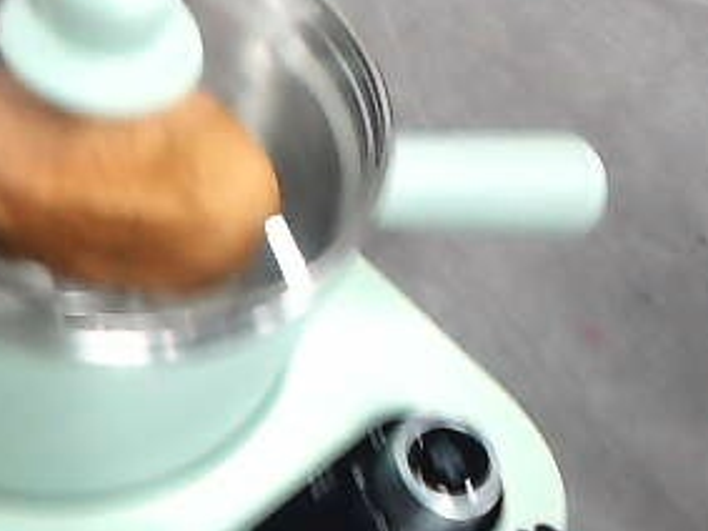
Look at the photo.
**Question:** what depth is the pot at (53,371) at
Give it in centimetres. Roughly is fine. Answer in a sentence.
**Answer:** It's roughly 25 cm from the lens.

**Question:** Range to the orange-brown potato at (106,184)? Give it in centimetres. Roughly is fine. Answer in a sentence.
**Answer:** I'd estimate 28 cm.

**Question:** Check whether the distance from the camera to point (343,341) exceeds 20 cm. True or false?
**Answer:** True

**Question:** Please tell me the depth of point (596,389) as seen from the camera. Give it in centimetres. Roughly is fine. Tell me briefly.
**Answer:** 47 cm, roughly.

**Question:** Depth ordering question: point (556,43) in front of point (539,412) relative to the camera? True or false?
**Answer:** False

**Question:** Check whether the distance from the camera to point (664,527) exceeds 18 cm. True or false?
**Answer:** True

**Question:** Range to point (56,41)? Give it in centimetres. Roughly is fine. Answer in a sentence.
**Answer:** It's roughly 26 cm from the lens.

